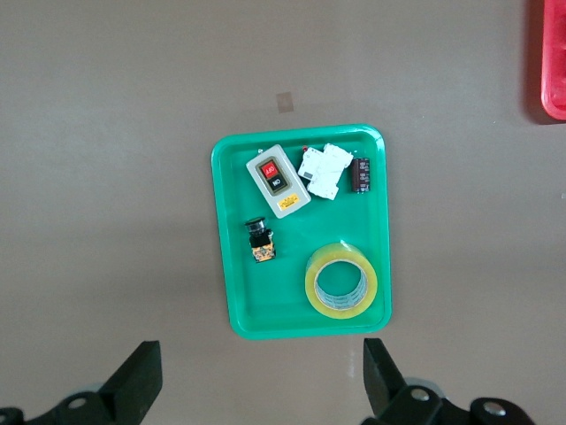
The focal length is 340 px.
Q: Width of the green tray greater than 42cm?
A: nope
